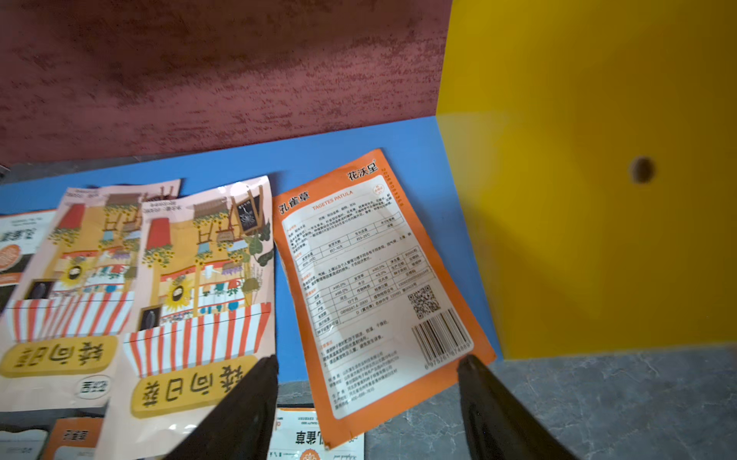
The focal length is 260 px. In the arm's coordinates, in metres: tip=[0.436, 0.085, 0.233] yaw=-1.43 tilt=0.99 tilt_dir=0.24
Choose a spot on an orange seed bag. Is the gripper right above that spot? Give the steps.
Orange seed bag: pixel (371, 270)
Where the gripper would land: (381, 377)
Offset right in the image ≈ -0.006 m
Offset up in the image ≈ 0.063 m
Image right, in the arm's axes = (cos(yaw), sin(yaw)) = (cos(-1.43), sin(-1.43)) = (0.140, -0.990)
Image up, in the arm's axes = (-sin(yaw), cos(yaw)) = (0.990, 0.140)
Move = offset right · image right + offset up · image up = -0.006 · (0.140, -0.990) + 0.063 · (0.990, 0.140) = (0.062, 0.015) m
Target = tip + move = (0.436, 0.085) + (0.062, 0.015) = (0.498, 0.100) m
Distance to move = √(0.062² + 0.015²) = 0.064 m
Lined up (within 0.02 m)? 0.064 ≥ 0.02, so no
